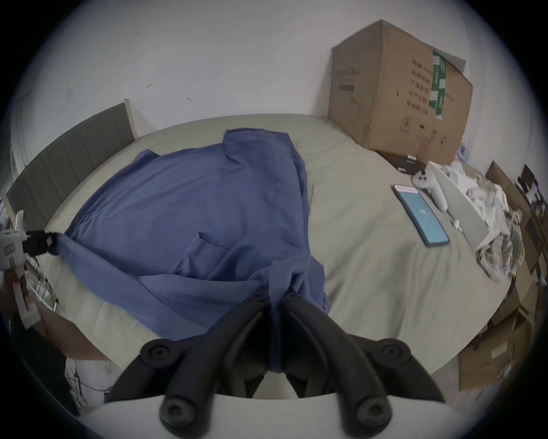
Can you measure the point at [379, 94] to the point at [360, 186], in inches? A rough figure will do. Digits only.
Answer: 14
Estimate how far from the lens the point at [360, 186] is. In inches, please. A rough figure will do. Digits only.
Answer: 12
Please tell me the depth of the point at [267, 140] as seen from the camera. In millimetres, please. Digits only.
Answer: 324
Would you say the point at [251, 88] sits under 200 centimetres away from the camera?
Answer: Yes.
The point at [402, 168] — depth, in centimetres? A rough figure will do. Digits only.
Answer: 37
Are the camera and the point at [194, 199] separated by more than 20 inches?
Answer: No.
